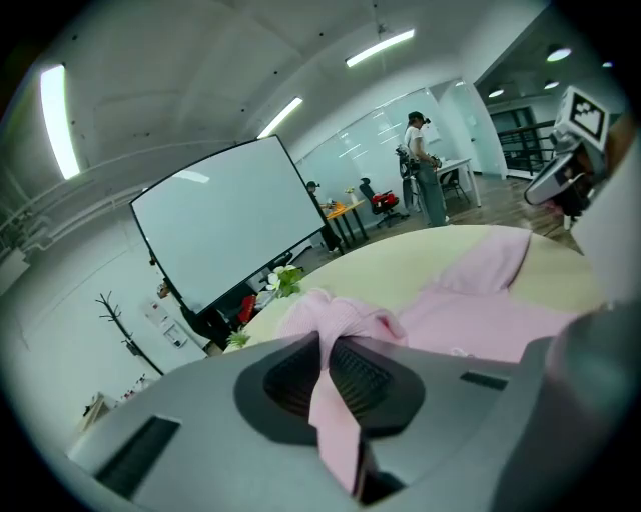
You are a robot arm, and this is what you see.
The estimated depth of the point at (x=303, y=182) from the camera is 1147 mm.
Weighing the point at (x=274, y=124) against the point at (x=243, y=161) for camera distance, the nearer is the point at (x=243, y=161).
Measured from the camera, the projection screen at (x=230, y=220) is 887 mm away.
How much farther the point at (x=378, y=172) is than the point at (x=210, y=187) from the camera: 2161 mm.
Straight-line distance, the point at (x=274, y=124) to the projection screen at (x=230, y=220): 2613 mm.
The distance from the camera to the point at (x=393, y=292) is 331 mm.
